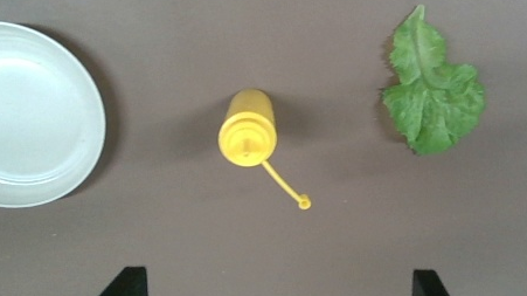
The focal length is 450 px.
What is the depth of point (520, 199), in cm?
57.7
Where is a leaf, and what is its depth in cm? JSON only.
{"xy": [436, 102], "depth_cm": 52.3}
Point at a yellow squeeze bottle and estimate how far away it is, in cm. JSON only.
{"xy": [247, 139], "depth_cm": 36.7}
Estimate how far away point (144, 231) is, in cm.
53.3
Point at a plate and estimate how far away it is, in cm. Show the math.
Position in the image: (21, 116)
Endpoints: (21, 26), (21, 206)
Size in pixels = 206 - 26 = 180 px
Actual size: about 19.4 cm
Distance from the camera = focal length * actual size / size in pixels = 450 * 19.4 / 180 = 48.5 cm
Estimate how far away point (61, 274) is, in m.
0.54
